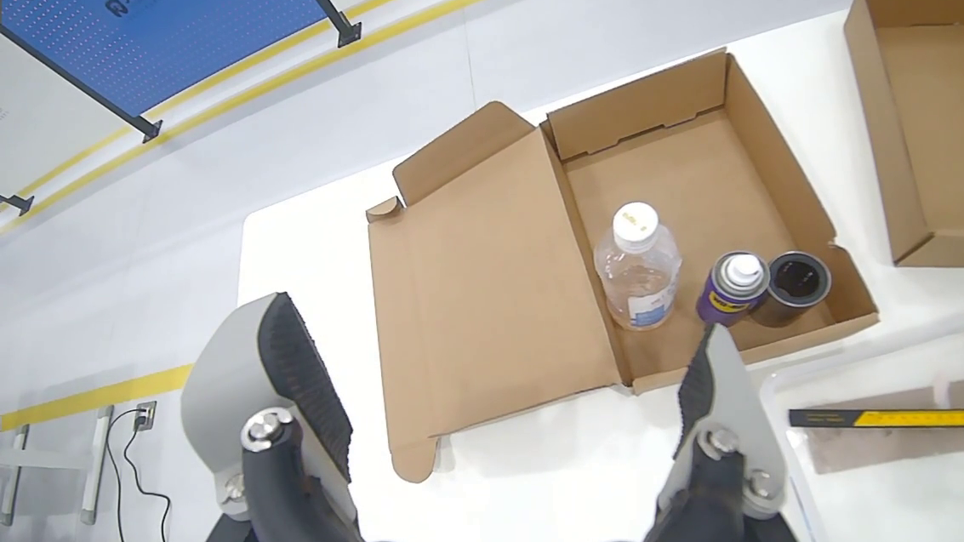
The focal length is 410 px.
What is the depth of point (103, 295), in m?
2.013
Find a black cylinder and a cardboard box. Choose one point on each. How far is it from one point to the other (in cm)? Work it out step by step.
Black cylinder: pixel (800, 283), depth ~ 35.5 cm
Cardboard box: pixel (489, 299), depth ~ 44.8 cm
Offset across the image ~ 28.2 cm
Depth offset = 44.8 - 35.5 = 9.3 cm
Distance = sqrt(offset across the image**2 + depth offset**2) = sqrt(28.2**2 + 9.3**2) = 29.7 cm
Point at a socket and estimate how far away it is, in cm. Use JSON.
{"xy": [145, 418], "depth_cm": 163.0}
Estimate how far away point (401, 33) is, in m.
1.974
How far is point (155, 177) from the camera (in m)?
2.212
